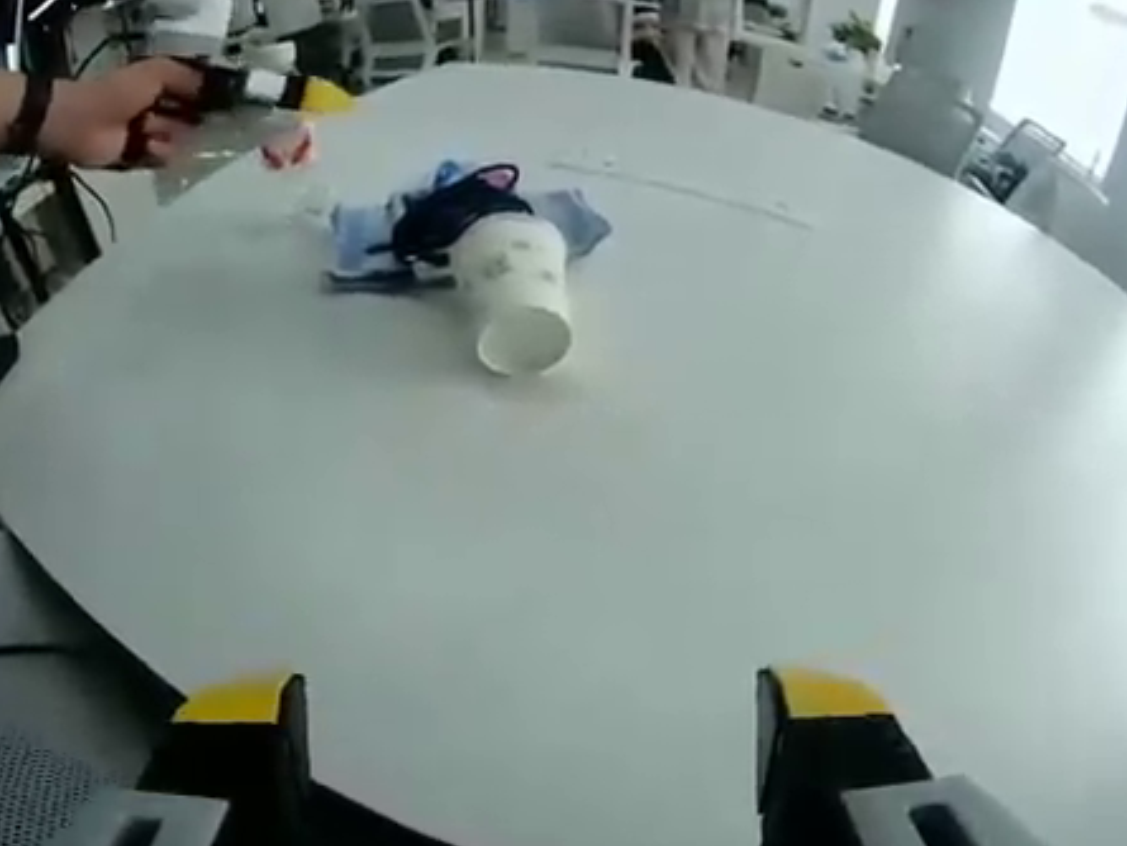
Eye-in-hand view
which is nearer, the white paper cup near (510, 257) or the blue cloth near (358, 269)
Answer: white paper cup
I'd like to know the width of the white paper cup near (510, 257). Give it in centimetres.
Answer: 5.4
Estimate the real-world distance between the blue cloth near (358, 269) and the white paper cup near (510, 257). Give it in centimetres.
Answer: 13.7
